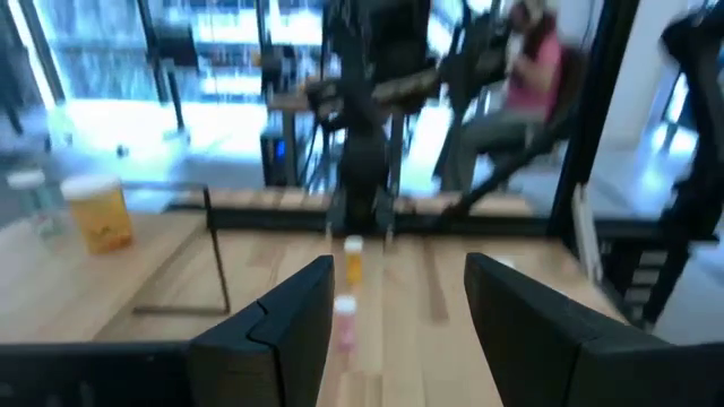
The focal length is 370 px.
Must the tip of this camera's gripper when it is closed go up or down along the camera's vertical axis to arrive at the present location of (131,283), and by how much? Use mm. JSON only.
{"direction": "down", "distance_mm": 45}

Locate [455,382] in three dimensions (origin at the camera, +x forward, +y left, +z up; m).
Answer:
(0.393, -0.097, -0.190)

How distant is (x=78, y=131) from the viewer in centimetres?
378.7

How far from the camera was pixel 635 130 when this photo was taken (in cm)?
381.0

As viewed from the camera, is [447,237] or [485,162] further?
[485,162]

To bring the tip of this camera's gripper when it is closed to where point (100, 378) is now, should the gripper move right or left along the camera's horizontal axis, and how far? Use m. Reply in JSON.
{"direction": "left", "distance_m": 0.037}

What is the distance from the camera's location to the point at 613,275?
2.228 feet

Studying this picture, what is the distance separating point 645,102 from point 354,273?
439.6 cm

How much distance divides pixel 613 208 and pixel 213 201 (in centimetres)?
286.6

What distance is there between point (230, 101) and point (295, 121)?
2.349m

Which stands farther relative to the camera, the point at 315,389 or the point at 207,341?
the point at 315,389

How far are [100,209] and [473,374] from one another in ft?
1.341

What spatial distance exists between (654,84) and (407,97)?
14.621ft

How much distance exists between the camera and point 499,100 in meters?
2.196

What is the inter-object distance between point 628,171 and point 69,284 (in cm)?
413.2

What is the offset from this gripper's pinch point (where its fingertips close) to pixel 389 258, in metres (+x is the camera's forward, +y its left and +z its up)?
(0.495, -0.030, -0.066)

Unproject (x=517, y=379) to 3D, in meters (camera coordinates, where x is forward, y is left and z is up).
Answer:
(0.077, -0.032, -0.036)

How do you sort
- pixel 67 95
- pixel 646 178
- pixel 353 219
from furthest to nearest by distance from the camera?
pixel 67 95
pixel 646 178
pixel 353 219

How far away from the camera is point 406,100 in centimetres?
34.6

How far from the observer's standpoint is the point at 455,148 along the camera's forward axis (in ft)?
7.356

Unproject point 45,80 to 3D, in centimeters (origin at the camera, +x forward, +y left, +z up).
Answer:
(399.8, 352.8, 138.9)

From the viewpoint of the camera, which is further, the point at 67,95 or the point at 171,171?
the point at 67,95

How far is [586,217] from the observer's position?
60.2 centimetres

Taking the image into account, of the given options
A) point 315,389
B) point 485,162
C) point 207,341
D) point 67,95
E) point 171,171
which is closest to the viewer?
point 207,341

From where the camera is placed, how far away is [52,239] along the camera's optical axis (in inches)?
14.25

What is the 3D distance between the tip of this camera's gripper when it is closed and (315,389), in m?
0.041

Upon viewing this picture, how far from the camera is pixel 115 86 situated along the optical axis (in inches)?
161.20
